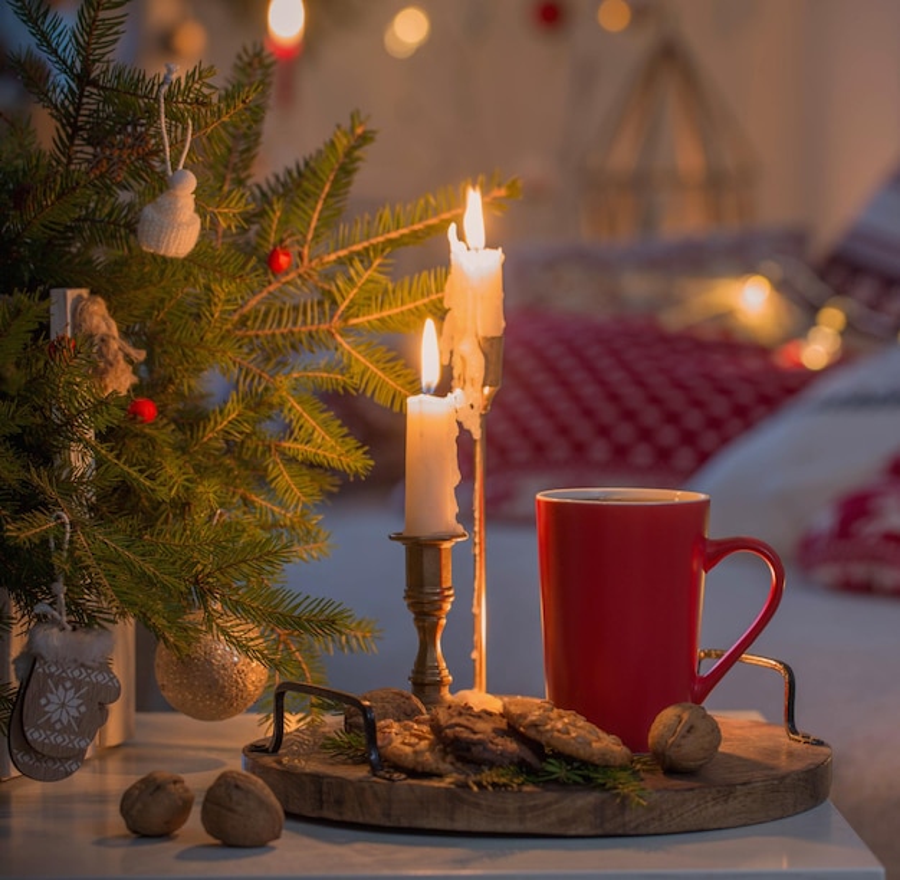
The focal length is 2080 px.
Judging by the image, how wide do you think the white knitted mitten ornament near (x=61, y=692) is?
Roughly 46 millimeters.
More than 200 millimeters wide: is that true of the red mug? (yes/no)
No.
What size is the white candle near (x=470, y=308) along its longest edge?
Roughly 121 millimeters.
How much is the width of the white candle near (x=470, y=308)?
Roughly 27 millimeters.
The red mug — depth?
Roughly 996 millimeters.
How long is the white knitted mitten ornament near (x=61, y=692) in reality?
Roughly 122 millimeters.
